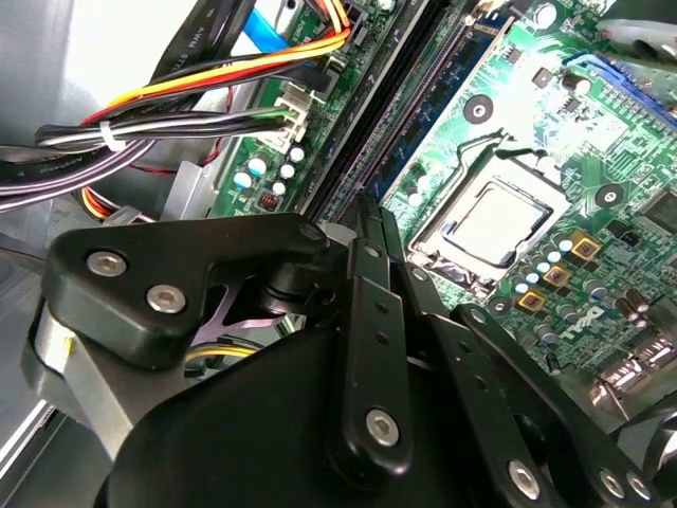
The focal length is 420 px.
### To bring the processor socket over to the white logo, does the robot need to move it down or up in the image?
Down

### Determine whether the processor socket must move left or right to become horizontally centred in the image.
Left

